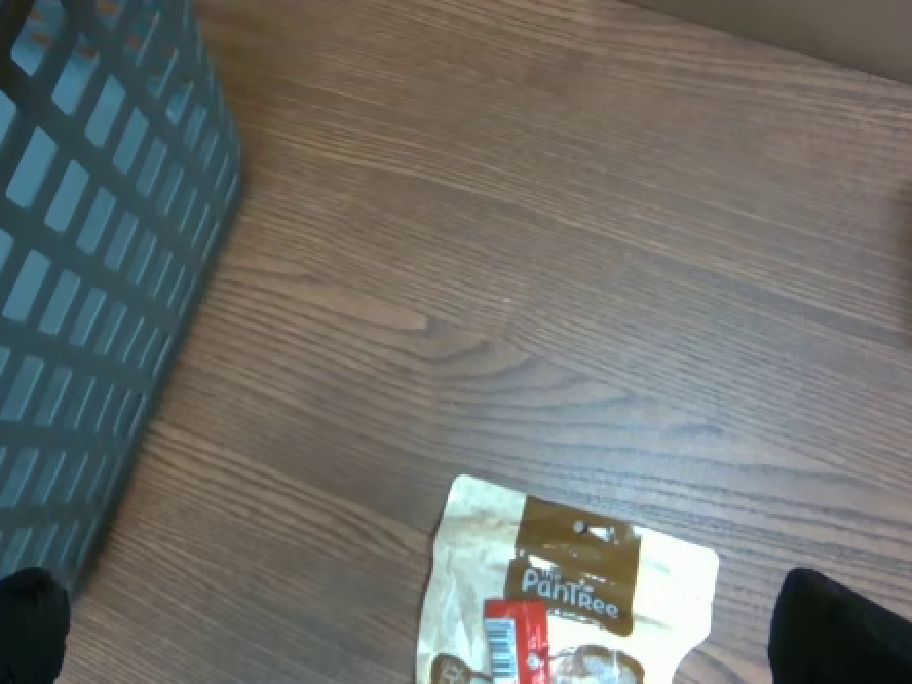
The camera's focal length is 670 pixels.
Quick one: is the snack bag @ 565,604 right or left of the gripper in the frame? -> right
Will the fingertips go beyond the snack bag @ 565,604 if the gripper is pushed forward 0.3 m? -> Yes
